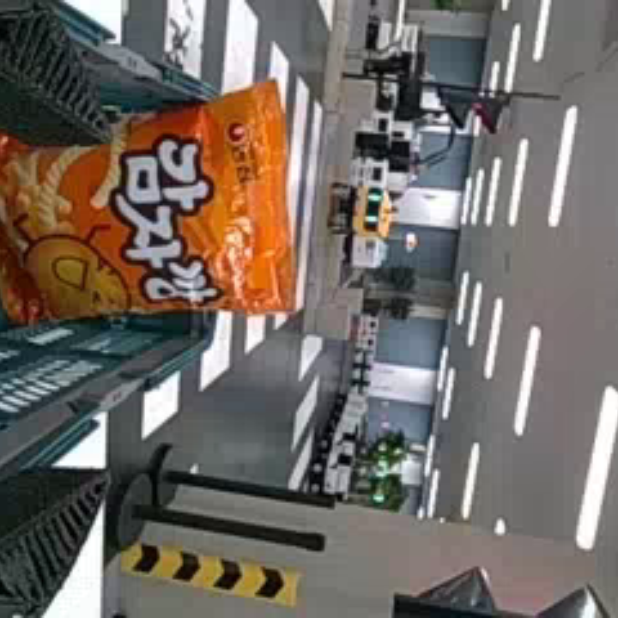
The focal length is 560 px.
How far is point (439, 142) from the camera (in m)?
11.980
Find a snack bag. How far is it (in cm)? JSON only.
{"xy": [137, 225], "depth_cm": 38.0}
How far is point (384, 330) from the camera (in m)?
12.309
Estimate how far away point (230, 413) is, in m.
3.956
